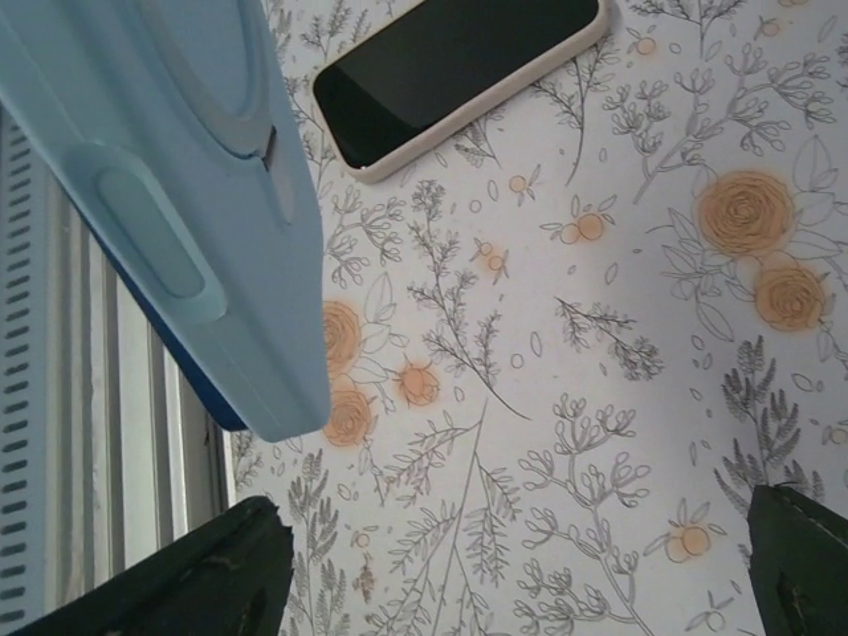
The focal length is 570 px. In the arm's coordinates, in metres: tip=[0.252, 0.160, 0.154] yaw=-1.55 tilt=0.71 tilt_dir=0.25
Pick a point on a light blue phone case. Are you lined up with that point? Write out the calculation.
Light blue phone case: at (138, 85)
Spot straight below the gripper: (595, 490)
Error right in the image ≈ -0.033 m
Error up in the image ≈ 0.052 m
Image right, in the arm's axes = (cos(yaw), sin(yaw)) = (cos(-1.55), sin(-1.55)) = (0.021, -1.000)
Image up, in the arm's axes = (-sin(yaw), cos(yaw)) = (1.000, 0.021)
Move = error right × image right + error up × image up = -0.033 × (0.021, -1.000) + 0.052 × (1.000, 0.021) = (0.051, 0.034) m
New position = tip + move = (0.252, 0.160) + (0.051, 0.034) = (0.303, 0.194) m
Distance to move = √(0.051² + 0.034²) = 0.061 m
Lined up (within 0.02 m)? 0.061 ≥ 0.02, so no
